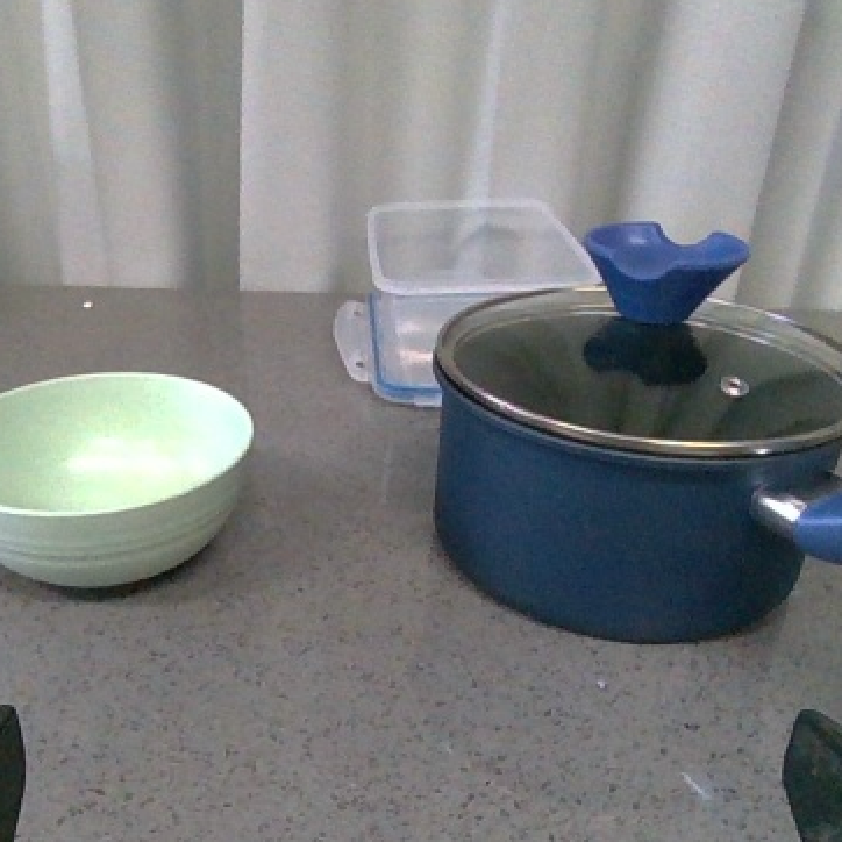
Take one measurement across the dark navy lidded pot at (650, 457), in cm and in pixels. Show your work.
Physical span ~ 14.7 cm
Edge pixels: (740, 241), (746, 627)
Span in the image = sqrt((746 - 740)**2 + (627 - 241)**2) = 386 px
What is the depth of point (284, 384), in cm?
58.5
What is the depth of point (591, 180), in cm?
70.7
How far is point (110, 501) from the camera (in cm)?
44.2
